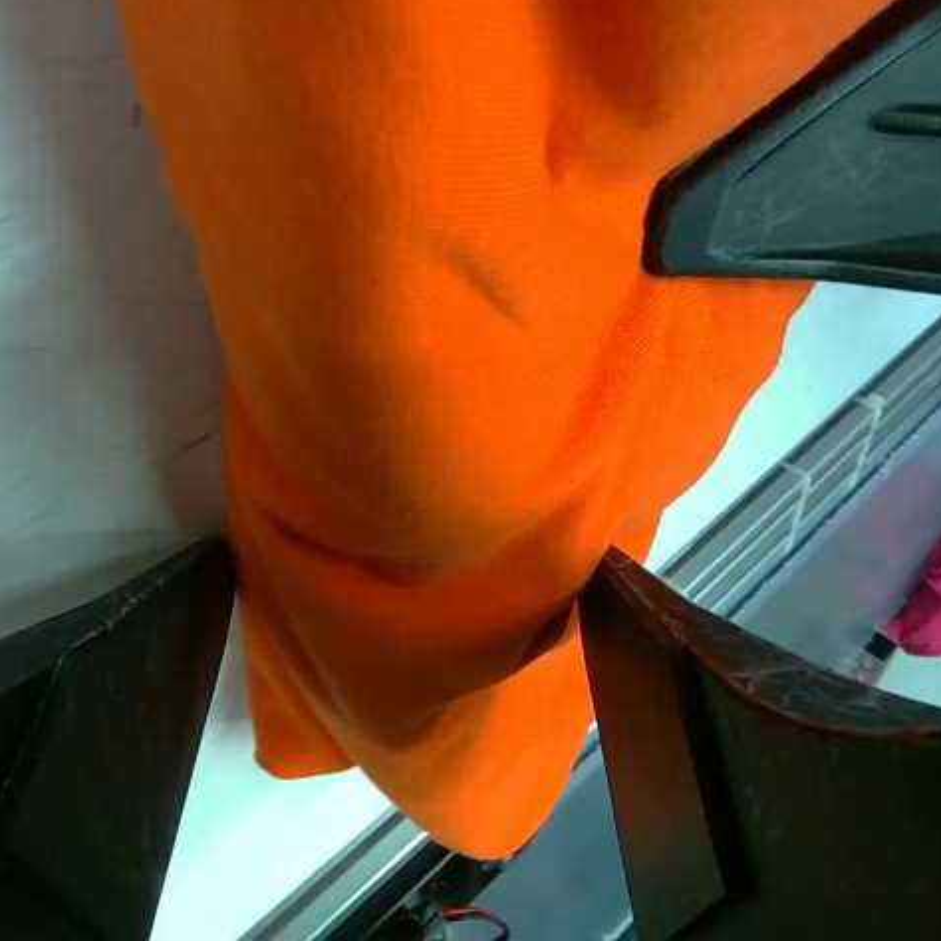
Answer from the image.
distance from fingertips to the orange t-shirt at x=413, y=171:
0.085 m
